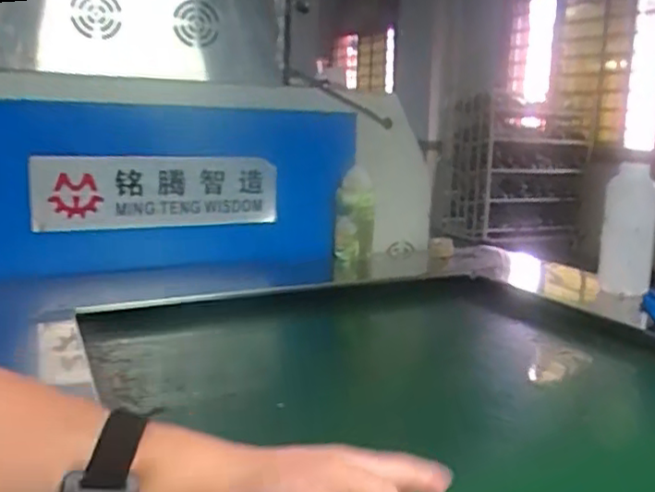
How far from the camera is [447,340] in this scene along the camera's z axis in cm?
144.0

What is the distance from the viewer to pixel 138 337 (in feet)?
4.022

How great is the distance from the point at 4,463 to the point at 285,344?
1038 mm

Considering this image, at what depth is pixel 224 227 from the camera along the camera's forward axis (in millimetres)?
1491

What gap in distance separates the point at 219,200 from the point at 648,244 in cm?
88.0

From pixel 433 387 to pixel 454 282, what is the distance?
0.868 feet

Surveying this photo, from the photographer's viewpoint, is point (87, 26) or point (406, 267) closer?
point (87, 26)

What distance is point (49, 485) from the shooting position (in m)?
0.329

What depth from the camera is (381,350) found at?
1436mm

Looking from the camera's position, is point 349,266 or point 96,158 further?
point 349,266

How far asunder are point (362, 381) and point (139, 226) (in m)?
0.579

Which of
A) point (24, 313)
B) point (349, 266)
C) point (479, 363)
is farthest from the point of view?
point (349, 266)

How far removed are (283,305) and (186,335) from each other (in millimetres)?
191

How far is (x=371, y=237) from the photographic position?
63.23 inches

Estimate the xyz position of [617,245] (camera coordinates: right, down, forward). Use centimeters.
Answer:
(56.0, -0.1, 124.8)

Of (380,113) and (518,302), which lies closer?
(518,302)

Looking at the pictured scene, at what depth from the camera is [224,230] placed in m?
1.493

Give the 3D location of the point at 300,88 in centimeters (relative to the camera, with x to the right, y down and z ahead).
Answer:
(-6.0, -35.4, 149.2)

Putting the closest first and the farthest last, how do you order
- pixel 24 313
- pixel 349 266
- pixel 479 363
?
pixel 24 313 < pixel 479 363 < pixel 349 266

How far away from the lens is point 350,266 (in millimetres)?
1624

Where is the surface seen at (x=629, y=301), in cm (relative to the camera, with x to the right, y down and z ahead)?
(60.1, 11.1, 128.5)

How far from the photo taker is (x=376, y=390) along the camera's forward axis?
147.3cm

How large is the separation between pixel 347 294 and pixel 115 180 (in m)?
0.523
